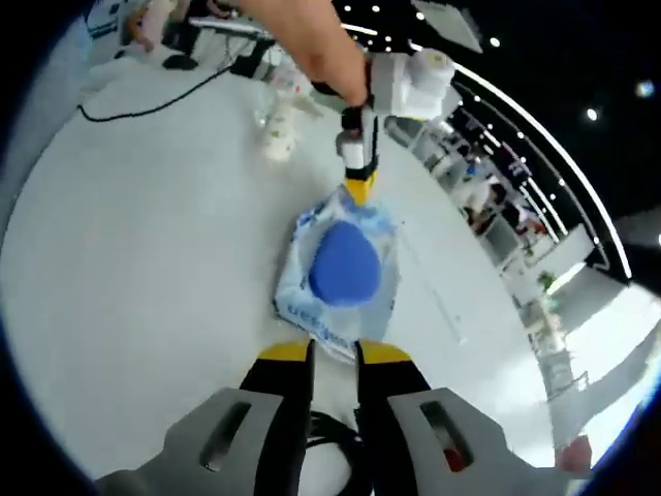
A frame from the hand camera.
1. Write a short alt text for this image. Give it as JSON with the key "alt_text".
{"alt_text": "Fisheye view of yellow-tipped grippers near a blue object on a plastic bag on a white table"}
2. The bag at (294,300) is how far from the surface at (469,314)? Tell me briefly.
I get 35 centimetres.
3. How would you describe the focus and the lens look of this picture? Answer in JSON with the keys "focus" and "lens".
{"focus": "soft and blurry", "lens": "wide-angle fisheye with dark corners"}
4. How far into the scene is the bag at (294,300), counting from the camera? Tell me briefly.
Looks like 16 centimetres.
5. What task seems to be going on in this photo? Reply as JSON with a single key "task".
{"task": "handling a plastic bag and a blue object on a white table with grippers"}
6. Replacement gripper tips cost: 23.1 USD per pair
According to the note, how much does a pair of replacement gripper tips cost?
23.1 USD
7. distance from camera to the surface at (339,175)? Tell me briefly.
Around 36 centimetres.
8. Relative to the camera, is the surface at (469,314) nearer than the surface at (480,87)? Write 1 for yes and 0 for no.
1
